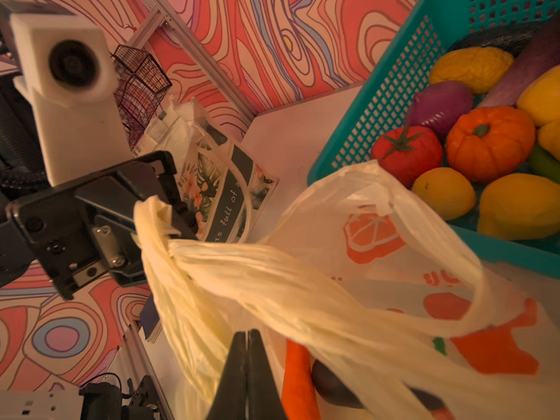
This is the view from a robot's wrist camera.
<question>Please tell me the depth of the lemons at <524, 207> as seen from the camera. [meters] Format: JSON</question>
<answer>{"result_m": 0.232}</answer>
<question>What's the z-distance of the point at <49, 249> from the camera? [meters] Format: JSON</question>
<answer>{"result_m": 0.116}</answer>
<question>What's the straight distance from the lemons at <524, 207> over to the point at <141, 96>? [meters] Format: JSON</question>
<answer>{"result_m": 0.735}</answer>
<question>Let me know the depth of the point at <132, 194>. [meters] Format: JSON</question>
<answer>{"result_m": 0.123}</answer>
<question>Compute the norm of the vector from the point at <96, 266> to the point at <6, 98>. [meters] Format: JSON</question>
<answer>{"result_m": 0.122}</answer>
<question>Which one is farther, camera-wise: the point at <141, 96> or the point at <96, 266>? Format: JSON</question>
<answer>{"result": "point at <141, 96>"}</answer>
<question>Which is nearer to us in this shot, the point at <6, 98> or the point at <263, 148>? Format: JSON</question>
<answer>{"result": "point at <6, 98>"}</answer>
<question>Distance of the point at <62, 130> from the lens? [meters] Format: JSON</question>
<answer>{"result_m": 0.112}</answer>
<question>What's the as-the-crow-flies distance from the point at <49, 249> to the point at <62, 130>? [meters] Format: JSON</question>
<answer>{"result_m": 0.063}</answer>
